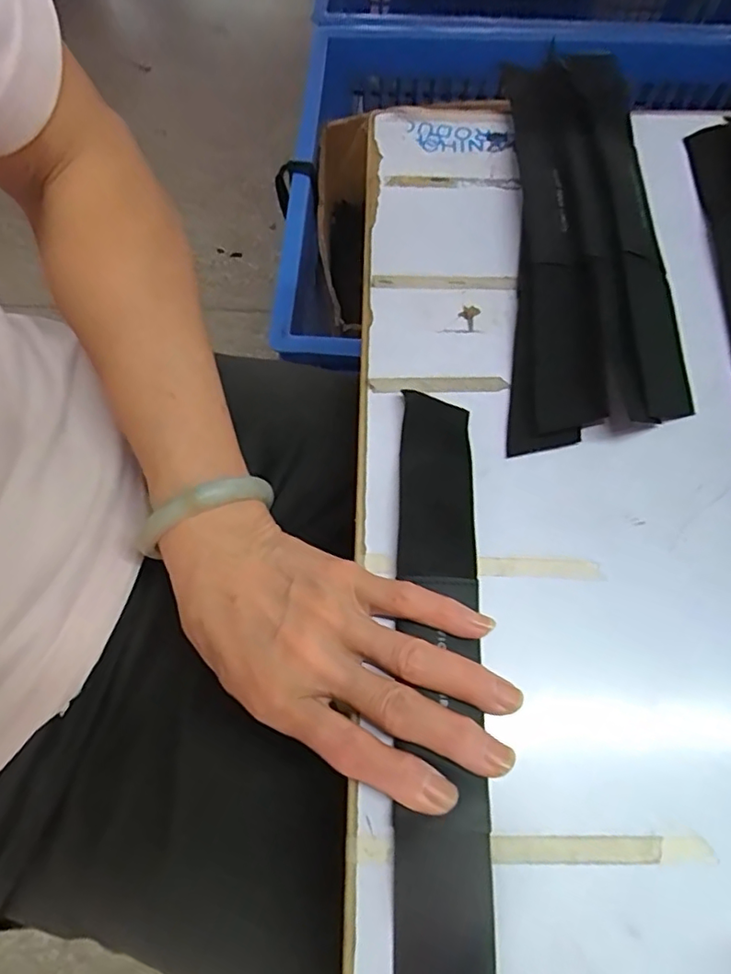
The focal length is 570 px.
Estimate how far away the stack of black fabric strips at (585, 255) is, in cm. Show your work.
Edges: (508, 66), (580, 438)
Physical size ≈ 23.6 cm
Size in the image = √((580 - 508)² + (438 - 66)²) = 379 px
Depth = focal length × physical size / size in the image = 570 × 23.6 / 379 = 35.5 cm
